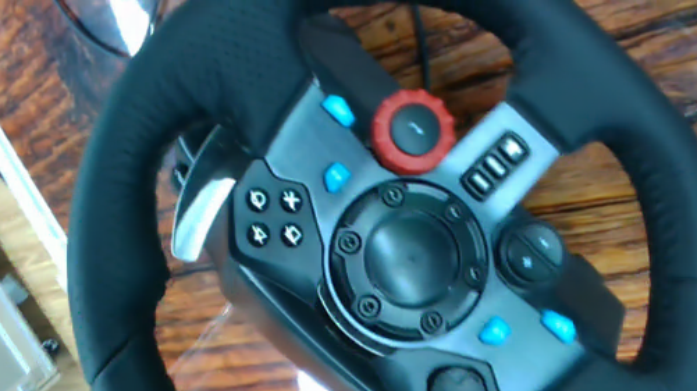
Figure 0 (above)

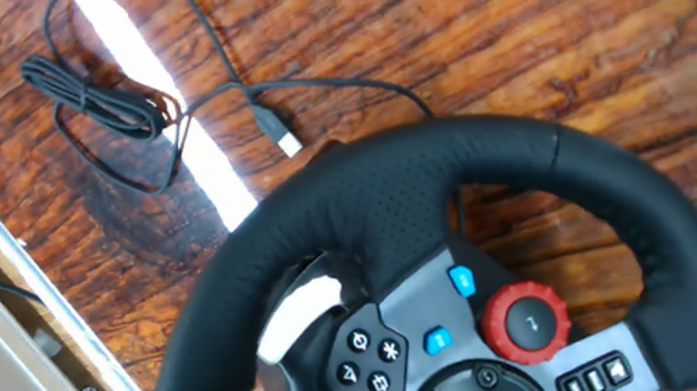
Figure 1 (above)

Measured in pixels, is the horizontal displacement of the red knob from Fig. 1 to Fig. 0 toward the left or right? left
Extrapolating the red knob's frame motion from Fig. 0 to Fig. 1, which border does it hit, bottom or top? bottom
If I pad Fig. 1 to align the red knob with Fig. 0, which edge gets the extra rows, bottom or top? bottom
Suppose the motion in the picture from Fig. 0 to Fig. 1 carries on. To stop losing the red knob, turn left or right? right
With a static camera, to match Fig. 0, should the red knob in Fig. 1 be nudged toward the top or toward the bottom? toward the top
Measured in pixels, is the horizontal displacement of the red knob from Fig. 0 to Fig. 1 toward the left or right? right
